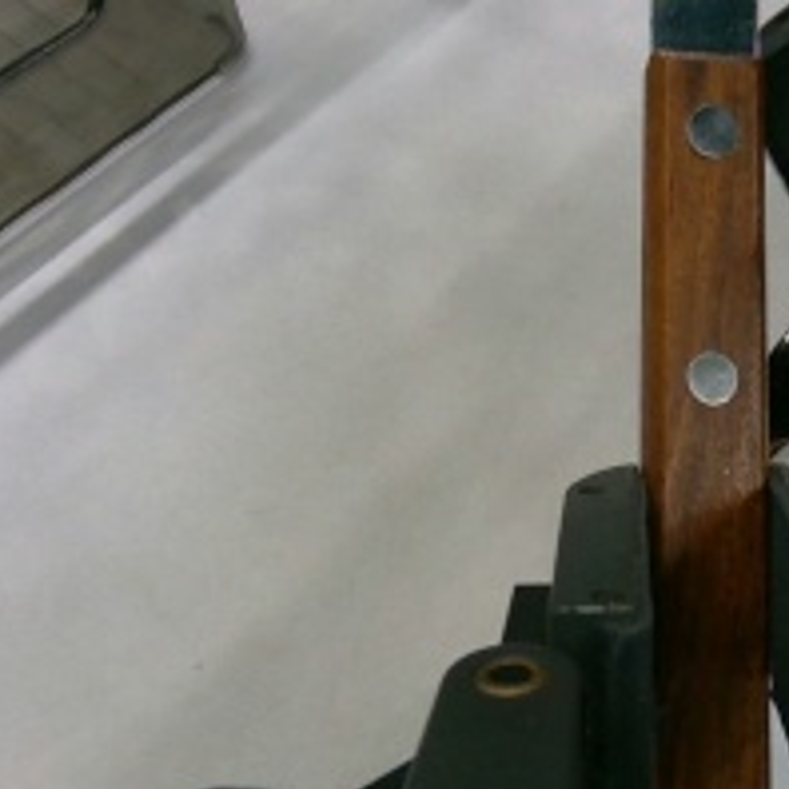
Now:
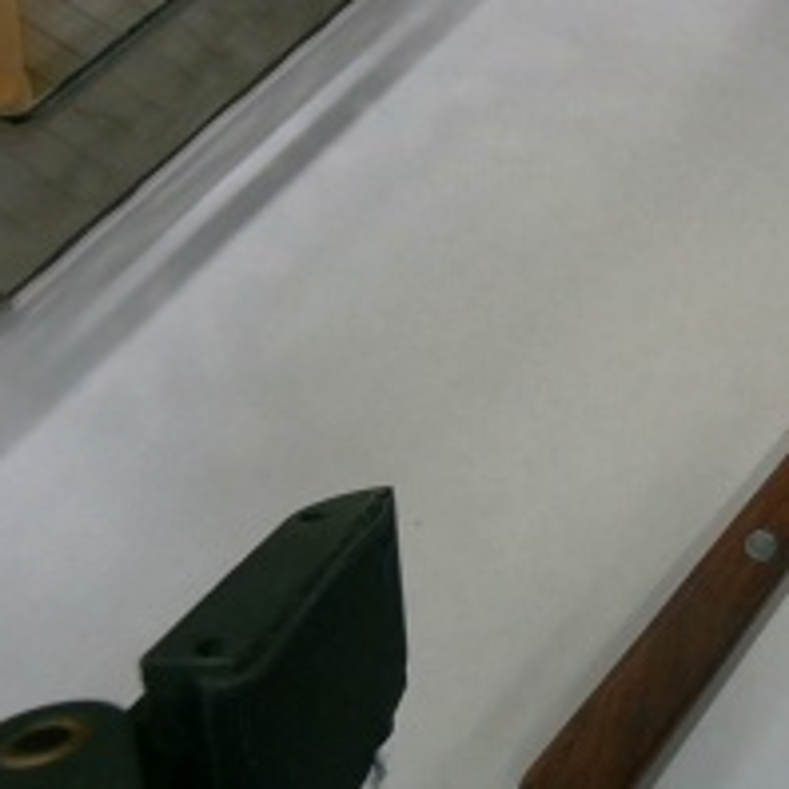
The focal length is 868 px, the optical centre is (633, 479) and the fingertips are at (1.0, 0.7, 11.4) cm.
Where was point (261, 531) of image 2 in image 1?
[22, 675]
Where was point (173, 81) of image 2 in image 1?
out of view
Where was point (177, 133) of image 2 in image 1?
out of view
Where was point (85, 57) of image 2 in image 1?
out of view
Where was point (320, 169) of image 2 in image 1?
[131, 274]
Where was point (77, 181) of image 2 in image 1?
out of view
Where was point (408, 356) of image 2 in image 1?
[206, 482]
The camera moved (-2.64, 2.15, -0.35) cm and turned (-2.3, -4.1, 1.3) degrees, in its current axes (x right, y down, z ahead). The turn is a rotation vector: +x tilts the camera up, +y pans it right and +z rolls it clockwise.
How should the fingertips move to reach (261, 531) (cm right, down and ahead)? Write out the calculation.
Same point in image 1: (22, 675)
Lens distortion: small
Without the rotation = (22, 675) rotated by (2.3, 4.1, -1.3) degrees = (119, 643)
Shift in x = 119 − 261 = -142 px
Pixels from centre = 119 − 633 = -514 px
Depth = (focal length × move right − pixels from centre × move ahead) ÷ shift = (868 × (-2.64) − (-514) × (-0.35)) ÷ (-142) = (-2291.52 − 179.9) ÷ (-142) = -2471.42 ÷ (-142) = 17.4 cm
Right of the camera = (x − centre x) × depth ÷ focal length = (261 − 633) × 17.4 ÷ 868 = -7.5 cm
Down from the camera = (y − centre y) × depth ÷ focal length = (531 − 479) × 17.4 ÷ 868 = 1.0 cm
From the fingertips = (right, down, depth) − fingertips = (-7.5, 1.0, 17.4) − (1.0, 0.7, 11.4) = (-8.5, 0.3, 6.0) cm
If I closed now, would that point be between the fingertips? no
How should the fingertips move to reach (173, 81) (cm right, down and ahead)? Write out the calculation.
Same point in image 1: out of view, so can't triangulate
Estimated depth ≈ 18.6 cm
Right of the camera ≈ -10.0 cm
Down from the camera ≈ -8.6 cm
From the fingertips = (right, down, depth) − fingertips = (-10.0, -8.6, 18.6) − (1.0, 0.7, 11.4) = (-11.0, -9.3, 7.2) cm
If I closed now, would that point be between the fingertips? no
